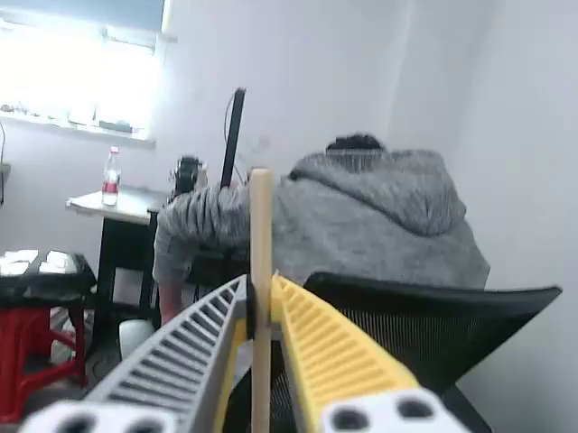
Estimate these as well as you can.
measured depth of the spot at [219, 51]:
1.97 metres
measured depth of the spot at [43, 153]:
2.00 metres
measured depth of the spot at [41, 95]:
2.01 metres
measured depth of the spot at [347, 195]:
0.75 metres
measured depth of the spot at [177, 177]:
1.14 metres
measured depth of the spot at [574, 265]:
1.03 metres
